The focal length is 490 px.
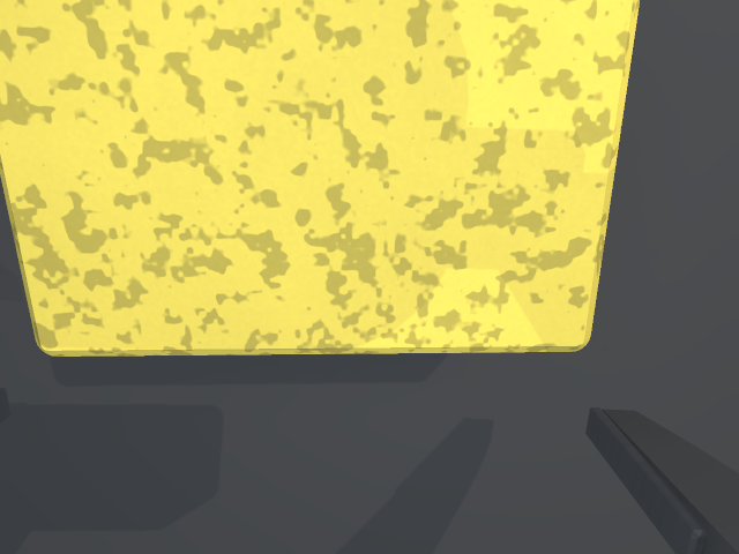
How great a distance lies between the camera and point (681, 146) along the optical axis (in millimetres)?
109

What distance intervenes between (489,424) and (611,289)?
46mm

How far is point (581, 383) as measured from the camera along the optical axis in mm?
126

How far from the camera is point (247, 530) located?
13.7 cm

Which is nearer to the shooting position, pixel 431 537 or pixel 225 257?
pixel 225 257

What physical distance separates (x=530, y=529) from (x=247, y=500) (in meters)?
0.080

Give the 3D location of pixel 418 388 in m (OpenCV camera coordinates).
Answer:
(0.012, 0.028, 0.126)

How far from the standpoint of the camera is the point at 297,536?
0.138m

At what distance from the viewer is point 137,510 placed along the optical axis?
0.440ft

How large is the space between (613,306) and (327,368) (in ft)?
0.236

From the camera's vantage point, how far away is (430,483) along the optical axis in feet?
0.440

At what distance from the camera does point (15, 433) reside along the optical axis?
4.97 inches

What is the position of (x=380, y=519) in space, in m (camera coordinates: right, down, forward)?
(0.003, 0.068, 0.137)

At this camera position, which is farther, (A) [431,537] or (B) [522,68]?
(A) [431,537]

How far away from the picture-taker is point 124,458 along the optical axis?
0.424ft

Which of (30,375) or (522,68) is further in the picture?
(30,375)

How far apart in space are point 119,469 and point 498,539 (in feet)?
0.348
